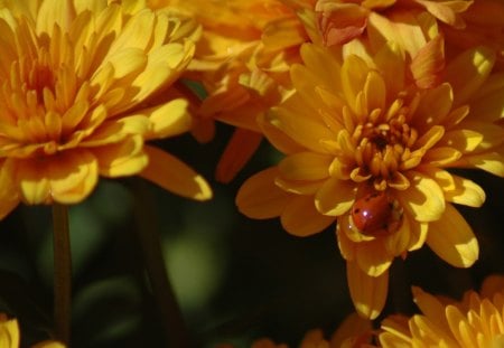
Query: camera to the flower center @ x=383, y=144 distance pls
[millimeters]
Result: approximately 253 mm
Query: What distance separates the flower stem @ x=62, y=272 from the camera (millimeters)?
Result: approximately 242 mm
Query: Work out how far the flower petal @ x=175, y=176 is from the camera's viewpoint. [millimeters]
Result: approximately 234 mm
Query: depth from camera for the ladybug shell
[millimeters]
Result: approximately 237 mm
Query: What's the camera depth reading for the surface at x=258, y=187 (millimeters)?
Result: approximately 245 mm
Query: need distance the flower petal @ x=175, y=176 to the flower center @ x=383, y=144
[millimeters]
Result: approximately 34 mm
